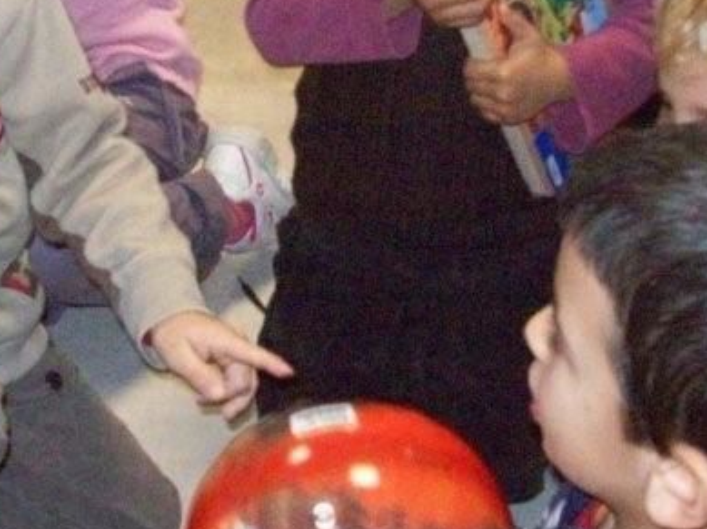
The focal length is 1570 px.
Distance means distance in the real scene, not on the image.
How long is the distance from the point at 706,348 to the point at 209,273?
3.95 feet

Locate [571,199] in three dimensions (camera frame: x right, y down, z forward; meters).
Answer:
(0.15, -0.04, 1.09)

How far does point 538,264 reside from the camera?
1784 millimetres

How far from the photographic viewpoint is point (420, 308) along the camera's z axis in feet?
5.88

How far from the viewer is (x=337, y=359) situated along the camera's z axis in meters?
1.83

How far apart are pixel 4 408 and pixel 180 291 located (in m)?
0.29

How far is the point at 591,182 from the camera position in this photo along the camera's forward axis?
1.08 meters

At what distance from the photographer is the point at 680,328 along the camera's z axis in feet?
3.21

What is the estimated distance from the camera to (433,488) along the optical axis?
49.8 inches

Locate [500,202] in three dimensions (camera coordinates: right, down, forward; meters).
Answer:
(0.16, -0.07, 1.75)

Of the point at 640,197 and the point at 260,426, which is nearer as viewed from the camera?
the point at 640,197

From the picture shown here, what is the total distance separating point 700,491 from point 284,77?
1.66 metres

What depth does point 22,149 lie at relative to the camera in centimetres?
158

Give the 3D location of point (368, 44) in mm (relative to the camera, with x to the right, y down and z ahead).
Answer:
(14, -224, 1609)

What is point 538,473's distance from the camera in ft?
6.02

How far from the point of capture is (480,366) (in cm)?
181

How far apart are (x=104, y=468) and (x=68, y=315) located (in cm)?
43

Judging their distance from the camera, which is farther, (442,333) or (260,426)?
(442,333)

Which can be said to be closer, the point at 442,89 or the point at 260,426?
the point at 260,426

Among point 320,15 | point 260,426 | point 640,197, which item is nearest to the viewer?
point 640,197

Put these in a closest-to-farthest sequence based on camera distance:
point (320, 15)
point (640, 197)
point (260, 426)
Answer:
point (640, 197), point (260, 426), point (320, 15)

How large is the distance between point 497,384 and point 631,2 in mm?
451

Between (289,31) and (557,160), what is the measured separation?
1.06ft
